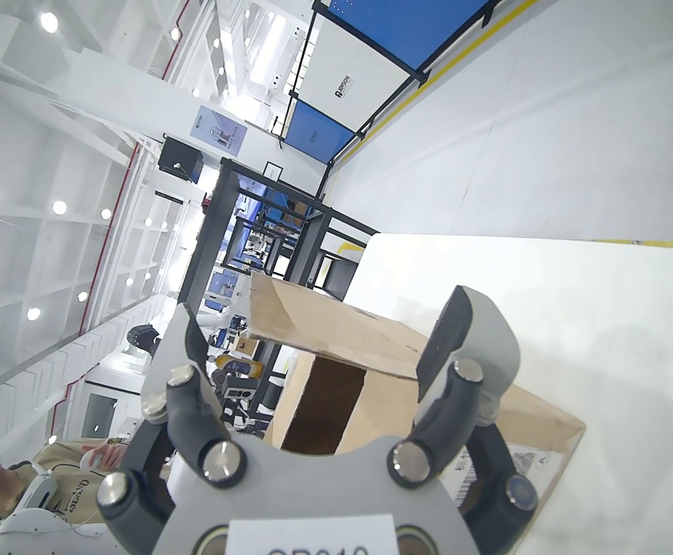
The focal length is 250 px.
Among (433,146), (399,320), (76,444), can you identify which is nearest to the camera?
(399,320)

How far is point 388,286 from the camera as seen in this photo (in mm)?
558

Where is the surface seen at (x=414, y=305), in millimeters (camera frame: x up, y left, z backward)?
(-61, -148, -453)

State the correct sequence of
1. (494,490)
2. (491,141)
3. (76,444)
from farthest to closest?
(491,141)
(76,444)
(494,490)

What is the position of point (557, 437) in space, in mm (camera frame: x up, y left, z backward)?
(-124, -170, -176)

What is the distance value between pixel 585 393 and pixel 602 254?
0.12 meters

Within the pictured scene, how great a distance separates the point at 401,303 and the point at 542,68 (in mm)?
1487

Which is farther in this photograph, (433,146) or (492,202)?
(433,146)

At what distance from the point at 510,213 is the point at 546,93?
1.938ft

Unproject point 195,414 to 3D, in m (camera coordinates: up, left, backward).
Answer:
(-0.037, 0.035, -0.064)

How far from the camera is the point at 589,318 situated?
0.21 metres

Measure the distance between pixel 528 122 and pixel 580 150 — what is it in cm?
34.7

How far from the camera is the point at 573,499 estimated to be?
7.00 inches

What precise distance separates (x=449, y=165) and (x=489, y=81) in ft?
1.79

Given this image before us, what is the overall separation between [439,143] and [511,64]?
0.56 m

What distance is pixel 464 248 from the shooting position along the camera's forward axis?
1.271 feet

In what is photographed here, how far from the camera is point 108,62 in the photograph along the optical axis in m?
3.04

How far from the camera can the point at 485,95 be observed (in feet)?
4.67

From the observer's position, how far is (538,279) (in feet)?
0.87

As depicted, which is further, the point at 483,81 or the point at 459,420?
the point at 483,81

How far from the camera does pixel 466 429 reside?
2.43 inches

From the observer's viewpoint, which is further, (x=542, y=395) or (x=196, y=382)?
(x=542, y=395)

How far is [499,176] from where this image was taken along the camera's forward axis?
3.780 ft
